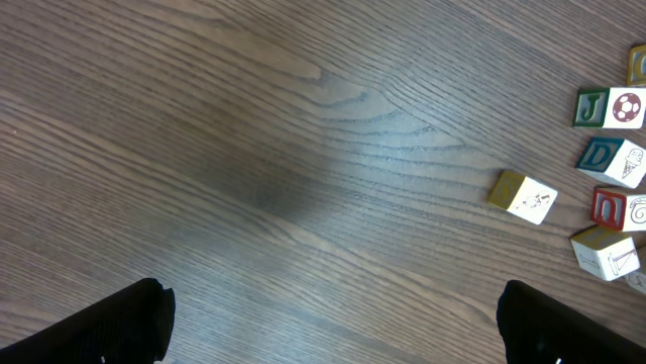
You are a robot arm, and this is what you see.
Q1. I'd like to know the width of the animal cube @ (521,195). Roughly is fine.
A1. 3 centimeters

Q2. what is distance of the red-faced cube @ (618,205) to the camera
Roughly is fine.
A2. 26 centimeters

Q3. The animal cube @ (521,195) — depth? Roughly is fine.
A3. 25 centimeters

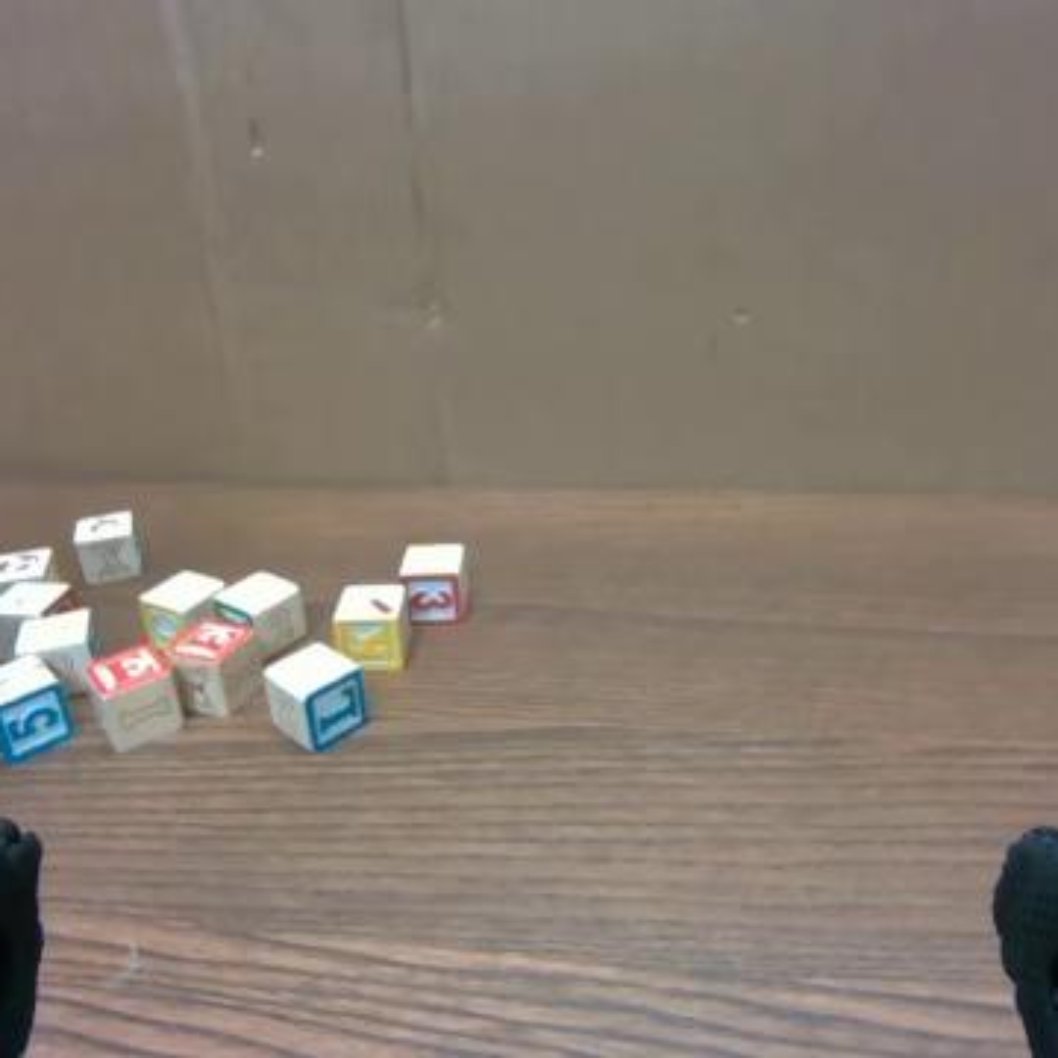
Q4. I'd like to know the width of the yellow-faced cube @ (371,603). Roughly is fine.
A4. 4 centimeters

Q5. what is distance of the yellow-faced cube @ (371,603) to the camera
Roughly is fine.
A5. 45 centimeters

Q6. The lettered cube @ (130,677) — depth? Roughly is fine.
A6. 40 centimeters

